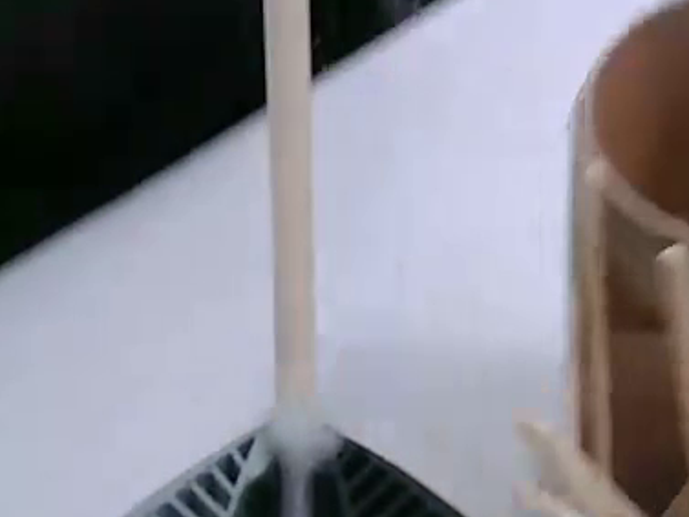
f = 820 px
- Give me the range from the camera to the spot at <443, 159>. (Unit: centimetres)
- 45.2 centimetres
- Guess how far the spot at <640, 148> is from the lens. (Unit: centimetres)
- 24.6 centimetres
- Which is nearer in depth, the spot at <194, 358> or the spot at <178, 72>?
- The spot at <194, 358>
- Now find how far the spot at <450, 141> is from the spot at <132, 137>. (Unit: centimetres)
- 34.8 centimetres
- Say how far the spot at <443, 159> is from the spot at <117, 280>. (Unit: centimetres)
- 19.4 centimetres
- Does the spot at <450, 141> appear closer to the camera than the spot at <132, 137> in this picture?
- Yes
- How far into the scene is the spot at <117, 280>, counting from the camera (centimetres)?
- 46.6 centimetres
